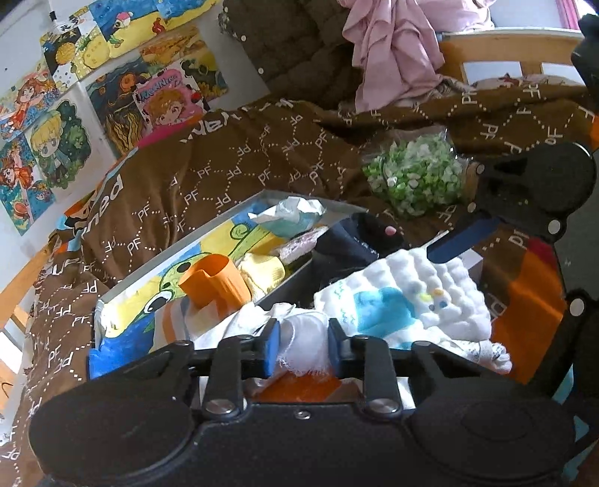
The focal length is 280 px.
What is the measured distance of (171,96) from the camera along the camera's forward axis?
857mm

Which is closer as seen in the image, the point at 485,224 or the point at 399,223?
the point at 485,224

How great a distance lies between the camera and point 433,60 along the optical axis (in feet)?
1.359

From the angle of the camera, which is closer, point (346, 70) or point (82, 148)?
point (346, 70)

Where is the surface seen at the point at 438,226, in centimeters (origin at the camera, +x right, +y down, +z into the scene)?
(15.1, -3.5, 28.6)

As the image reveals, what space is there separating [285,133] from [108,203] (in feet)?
1.479

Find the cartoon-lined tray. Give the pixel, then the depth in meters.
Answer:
(210,240), 0.443 meters

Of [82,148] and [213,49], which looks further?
[213,49]

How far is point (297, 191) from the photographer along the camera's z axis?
1.511 ft

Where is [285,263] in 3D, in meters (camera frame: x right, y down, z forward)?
(-0.017, 0.005, 0.278)

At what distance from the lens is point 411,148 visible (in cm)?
32.6

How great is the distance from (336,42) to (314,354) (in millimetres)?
740

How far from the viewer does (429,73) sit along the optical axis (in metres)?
0.406

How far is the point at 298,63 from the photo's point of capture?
0.691m

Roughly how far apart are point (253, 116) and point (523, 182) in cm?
65.0

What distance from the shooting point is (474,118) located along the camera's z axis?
0.329 m

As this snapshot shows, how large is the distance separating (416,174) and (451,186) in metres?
0.044

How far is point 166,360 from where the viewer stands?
0.081 m
